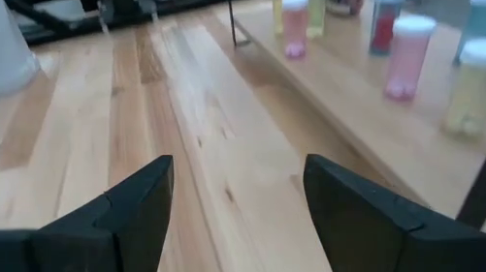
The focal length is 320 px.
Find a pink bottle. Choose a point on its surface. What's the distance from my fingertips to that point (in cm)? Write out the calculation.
Where the fingertips would meet: at (241, 169), depth ~ 10.9 cm
Pink bottle: at (414, 26), depth ~ 22.2 cm
Forward = object depth - fingertip depth = 22.2 - 10.9 = 11.3 cm
Right of the fingertips ~ 13.4 cm
Down from the fingertips ~ -8.2 cm
Distance = sqrt(forward**2 + right**2 + down**2) = sqrt(11.3**2 + 13.4**2 + (-8.2)**2) = 19.4 cm
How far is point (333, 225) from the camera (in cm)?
8.5
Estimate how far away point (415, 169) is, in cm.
19.7
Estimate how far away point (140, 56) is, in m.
0.53
